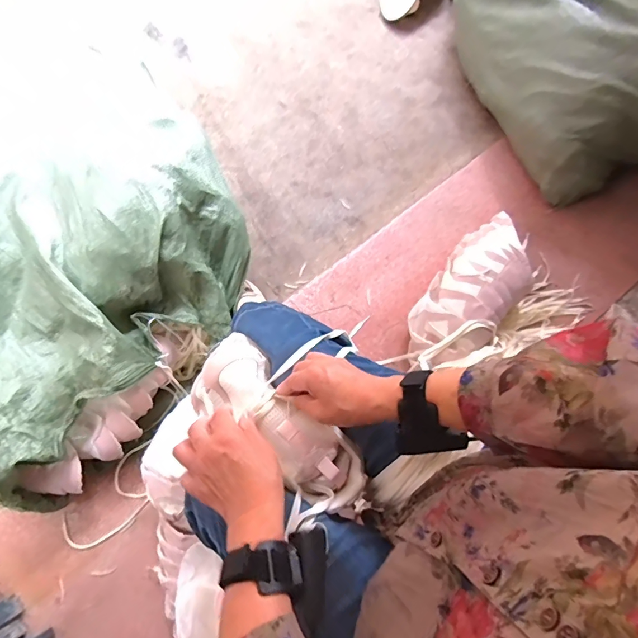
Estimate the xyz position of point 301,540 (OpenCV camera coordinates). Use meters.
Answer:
(-0.014, 0.188, 0.347)

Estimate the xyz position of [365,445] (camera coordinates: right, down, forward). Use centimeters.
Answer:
(5.4, 14.6, 47.2)

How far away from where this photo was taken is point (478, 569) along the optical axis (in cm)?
28.0

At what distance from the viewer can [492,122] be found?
3.742ft

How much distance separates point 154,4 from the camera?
1.374 metres

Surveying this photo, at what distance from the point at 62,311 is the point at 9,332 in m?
0.118

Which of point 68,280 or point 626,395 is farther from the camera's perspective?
point 68,280

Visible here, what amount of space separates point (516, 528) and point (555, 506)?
0.041 meters

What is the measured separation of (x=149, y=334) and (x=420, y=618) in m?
0.628

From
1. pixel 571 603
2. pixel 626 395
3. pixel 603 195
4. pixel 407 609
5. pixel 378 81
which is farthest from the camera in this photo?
pixel 378 81

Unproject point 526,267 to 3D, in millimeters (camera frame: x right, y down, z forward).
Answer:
(435, -107, 860)

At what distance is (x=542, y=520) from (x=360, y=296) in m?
0.740

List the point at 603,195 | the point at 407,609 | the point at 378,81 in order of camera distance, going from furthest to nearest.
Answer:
the point at 378,81 → the point at 603,195 → the point at 407,609

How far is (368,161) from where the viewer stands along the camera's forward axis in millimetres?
1113

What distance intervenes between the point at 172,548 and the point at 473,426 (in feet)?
1.935

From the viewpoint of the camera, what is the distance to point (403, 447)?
412 mm

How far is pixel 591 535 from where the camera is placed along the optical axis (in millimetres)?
216

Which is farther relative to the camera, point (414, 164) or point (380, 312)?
point (414, 164)

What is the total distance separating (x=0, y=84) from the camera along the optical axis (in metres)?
1.014

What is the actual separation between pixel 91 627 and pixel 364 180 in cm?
112.3

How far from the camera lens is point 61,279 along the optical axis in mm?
697

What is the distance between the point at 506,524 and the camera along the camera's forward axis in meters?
0.289

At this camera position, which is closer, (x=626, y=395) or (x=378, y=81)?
(x=626, y=395)
